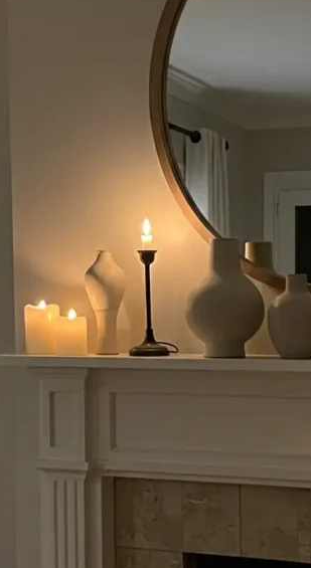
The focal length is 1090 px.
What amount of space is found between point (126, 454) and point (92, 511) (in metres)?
0.17

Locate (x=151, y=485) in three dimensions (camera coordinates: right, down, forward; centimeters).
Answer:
(-1, 49, 264)

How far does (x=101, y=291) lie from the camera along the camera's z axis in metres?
2.62

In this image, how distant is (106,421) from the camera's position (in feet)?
8.63

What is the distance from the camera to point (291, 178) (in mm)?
2553

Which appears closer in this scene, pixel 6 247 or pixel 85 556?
pixel 85 556

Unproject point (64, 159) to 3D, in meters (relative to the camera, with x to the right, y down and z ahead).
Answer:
(-0.23, -0.32, 2.80)

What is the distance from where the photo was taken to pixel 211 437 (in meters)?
2.51

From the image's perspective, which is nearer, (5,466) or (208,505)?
(208,505)

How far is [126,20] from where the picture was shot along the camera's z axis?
2.72 metres

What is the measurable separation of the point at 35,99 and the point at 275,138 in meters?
0.65

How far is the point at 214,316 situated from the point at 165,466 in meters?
0.41

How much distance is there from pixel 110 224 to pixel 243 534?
0.83 m

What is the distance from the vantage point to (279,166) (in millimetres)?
2569

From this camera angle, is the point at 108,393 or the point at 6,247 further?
the point at 6,247

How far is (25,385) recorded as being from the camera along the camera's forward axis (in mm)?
2810

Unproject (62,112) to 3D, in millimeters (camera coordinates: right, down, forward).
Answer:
(-233, -434, 2803)

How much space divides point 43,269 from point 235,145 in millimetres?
599

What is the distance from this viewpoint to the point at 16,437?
2.86m

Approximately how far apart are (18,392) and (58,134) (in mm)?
668

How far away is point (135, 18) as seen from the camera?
271 cm
